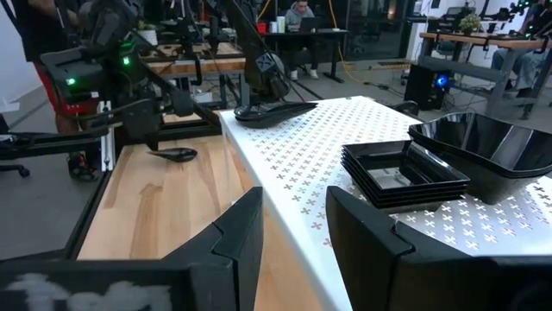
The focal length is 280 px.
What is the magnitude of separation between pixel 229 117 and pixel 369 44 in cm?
506.4

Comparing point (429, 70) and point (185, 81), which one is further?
point (429, 70)

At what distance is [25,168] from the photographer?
6.880 ft

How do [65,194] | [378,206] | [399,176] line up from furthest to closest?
1. [65,194]
2. [399,176]
3. [378,206]

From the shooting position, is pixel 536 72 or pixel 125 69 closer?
pixel 125 69

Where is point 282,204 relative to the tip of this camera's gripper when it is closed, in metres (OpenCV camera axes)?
(-0.005, 0.018, 0.093)

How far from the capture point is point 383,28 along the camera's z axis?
184.58 inches

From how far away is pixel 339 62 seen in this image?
4775 mm

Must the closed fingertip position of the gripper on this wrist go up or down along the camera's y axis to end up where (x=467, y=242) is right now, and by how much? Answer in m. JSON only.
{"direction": "down", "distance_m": 0.035}

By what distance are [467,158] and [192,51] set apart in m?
1.766

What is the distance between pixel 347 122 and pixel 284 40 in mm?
3959

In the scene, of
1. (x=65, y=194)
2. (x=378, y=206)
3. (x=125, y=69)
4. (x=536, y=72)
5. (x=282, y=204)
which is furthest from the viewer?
(x=536, y=72)

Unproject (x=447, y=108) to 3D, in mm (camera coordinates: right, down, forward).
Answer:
(1997, -526, 3253)

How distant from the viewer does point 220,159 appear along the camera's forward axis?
57.7cm

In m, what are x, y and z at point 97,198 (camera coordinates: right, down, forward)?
(-0.293, 0.073, 0.459)

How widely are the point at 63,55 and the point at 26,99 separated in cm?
378.9

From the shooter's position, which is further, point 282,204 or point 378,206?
point 282,204

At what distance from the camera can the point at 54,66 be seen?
1.303 ft

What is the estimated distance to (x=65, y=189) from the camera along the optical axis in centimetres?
186.7

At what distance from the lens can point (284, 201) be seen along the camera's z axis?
8.09 inches

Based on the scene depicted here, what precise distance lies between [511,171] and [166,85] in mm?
584

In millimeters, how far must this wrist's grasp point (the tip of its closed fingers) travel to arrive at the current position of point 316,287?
66

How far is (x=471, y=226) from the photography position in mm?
181

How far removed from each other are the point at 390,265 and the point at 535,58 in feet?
12.791

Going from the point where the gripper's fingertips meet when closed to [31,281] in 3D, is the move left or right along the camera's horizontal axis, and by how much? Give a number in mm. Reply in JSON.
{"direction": "left", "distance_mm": 40}

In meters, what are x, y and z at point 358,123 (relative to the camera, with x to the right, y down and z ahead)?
(0.099, -0.036, 0.338)

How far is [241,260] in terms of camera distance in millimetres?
65
